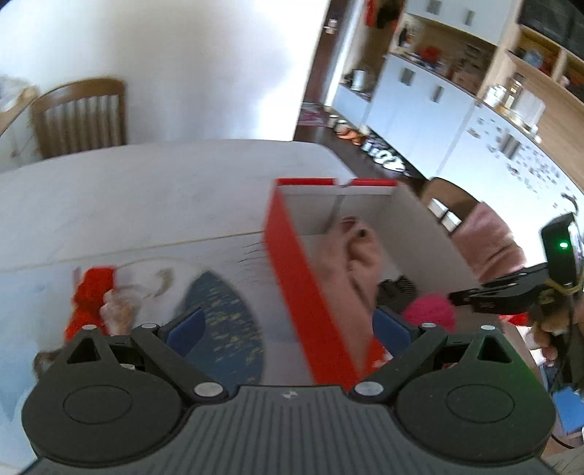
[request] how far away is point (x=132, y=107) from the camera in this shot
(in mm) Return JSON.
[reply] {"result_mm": 941}
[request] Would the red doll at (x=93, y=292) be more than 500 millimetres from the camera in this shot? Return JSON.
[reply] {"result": false}
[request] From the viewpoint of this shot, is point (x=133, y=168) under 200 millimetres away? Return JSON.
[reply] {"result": false}
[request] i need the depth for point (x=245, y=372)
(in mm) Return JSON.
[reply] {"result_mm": 271}
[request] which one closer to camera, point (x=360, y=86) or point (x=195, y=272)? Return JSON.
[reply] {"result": "point (x=195, y=272)"}
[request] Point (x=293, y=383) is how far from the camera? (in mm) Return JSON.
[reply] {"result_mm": 274}
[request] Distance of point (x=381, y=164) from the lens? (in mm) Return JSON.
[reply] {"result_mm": 2246}
